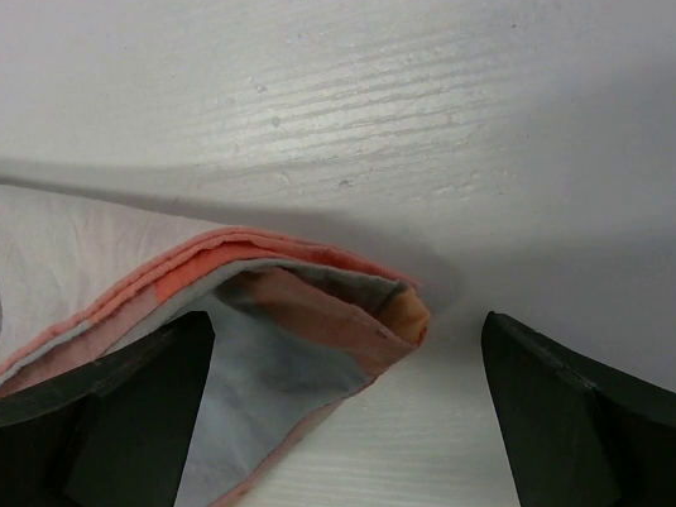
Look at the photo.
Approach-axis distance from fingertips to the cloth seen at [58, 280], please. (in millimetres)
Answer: Looks like 26 mm.
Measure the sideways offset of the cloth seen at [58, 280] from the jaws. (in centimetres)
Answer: Looks like 10.3 cm left.
